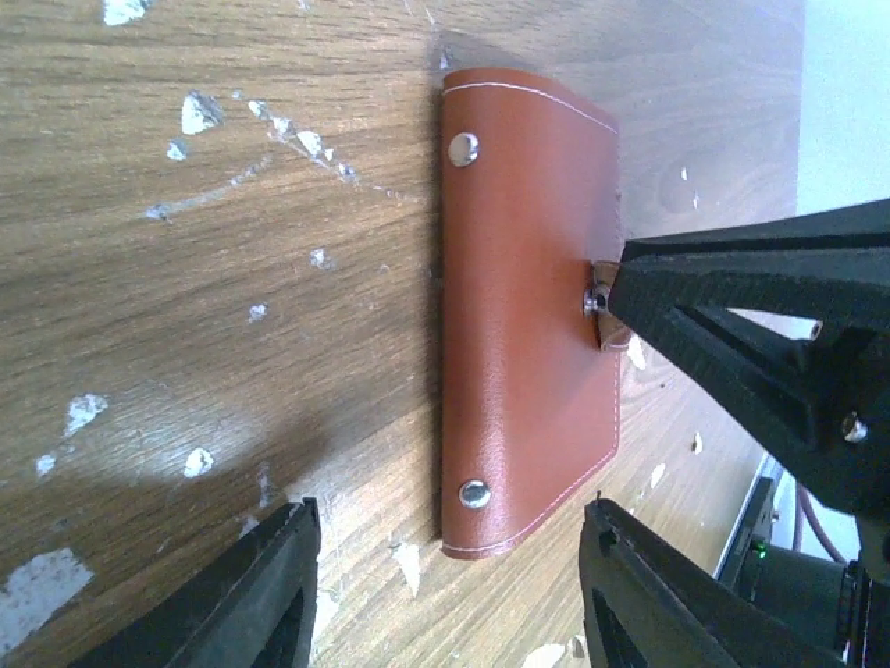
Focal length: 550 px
The lateral and vertical move bringing the gripper in line with the brown card holder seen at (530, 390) is 20 millimetres right and 5 millimetres up.
The brown card holder has a depth from the camera of 129 millimetres.
